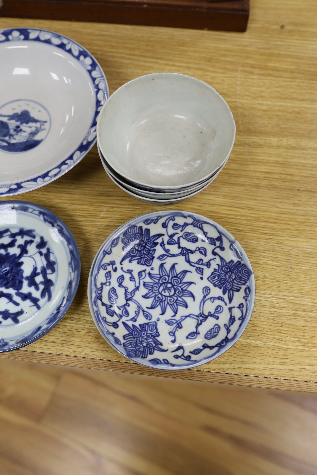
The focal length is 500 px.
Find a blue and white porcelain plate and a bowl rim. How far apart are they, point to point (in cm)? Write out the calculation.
Blue and white porcelain plate: at (170, 289), depth ≈ 49.8 cm
Bowl rim: at (157, 75), depth ≈ 50.0 cm
Offset across the image ≈ 21.6 cm
Depth offset = 50.0 - 49.8 = 0.2 cm
Distance = sqrt(offset across the image^2 + depth offset^2) = sqrt(21.6^2 + 0.2^2) = 21.6 cm
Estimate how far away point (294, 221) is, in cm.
51.9
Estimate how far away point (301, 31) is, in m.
0.61
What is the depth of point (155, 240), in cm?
51.0
